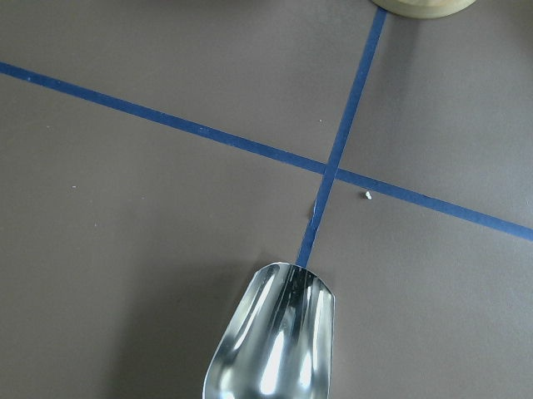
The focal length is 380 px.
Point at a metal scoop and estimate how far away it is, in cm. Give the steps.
Position in the image: (272, 355)
Edges: (225, 330), (332, 334)
Span in pixels = √((332 - 225)² + (334 - 330)²) = 107 px
Real span ≈ 9.0 cm
Distance from the camera = focal length · real span / span in pixels = 380 · 9.0 / 107 = 32.0 cm
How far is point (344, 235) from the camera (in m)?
0.342
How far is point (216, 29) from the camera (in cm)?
35.2
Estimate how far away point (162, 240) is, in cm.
34.3
